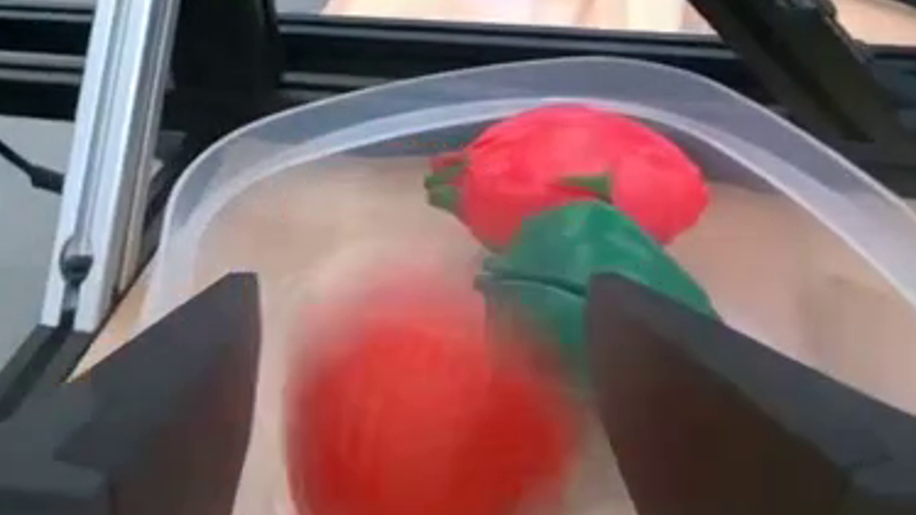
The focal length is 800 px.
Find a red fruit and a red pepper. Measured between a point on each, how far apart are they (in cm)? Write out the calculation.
Red fruit: at (432, 425), depth ≈ 13.6 cm
Red pepper: at (564, 155), depth ≈ 20.6 cm
Gap in the image plane ≈ 6.2 cm
Depth gap = 20.6 - 13.6 = 7.0 cm
Total distance = sqrt(gap in the image plane^2 + depth gap^2) = sqrt(6.2^2 + 7.0^2) = 9.4 cm
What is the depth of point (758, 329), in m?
0.22
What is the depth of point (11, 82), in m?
0.34
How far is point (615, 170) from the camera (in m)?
0.20
